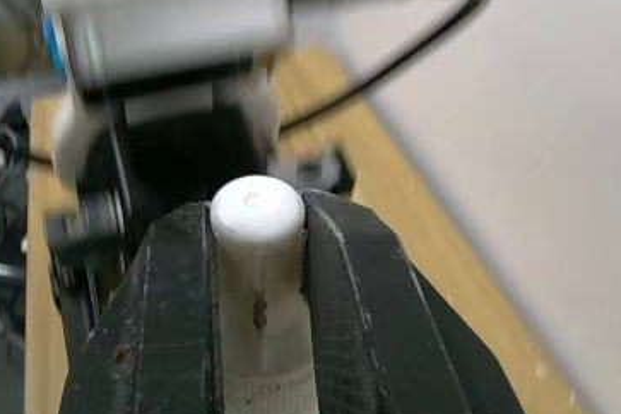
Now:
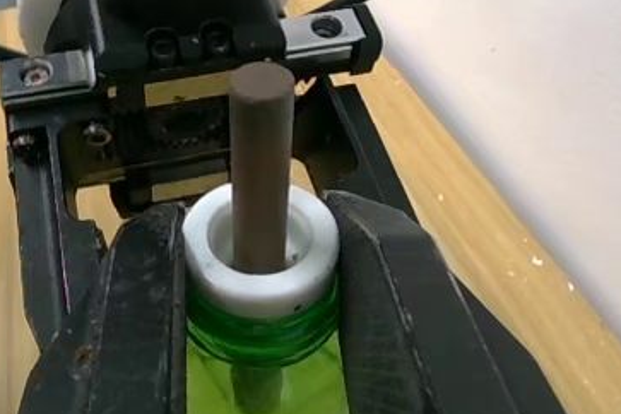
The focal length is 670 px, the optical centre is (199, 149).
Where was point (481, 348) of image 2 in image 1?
on the gripper
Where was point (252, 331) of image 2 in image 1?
moved
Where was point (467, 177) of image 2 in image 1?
[474, 279]
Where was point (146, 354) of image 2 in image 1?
on the gripper
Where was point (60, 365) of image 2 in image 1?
on the gripper
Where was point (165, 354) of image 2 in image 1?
on the gripper
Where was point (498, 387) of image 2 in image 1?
on the gripper
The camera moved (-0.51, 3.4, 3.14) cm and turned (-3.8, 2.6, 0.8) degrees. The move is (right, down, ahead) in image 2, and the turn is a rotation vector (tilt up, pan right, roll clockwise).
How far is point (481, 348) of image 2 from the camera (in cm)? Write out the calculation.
Same point in image 1: it moves with the camera, so can't triangulate
Estimated depth ~ 6.4 cm
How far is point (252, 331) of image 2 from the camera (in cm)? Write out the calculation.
Same point in image 1: it moved, so can't triangulate
Estimated depth ~ 8.7 cm
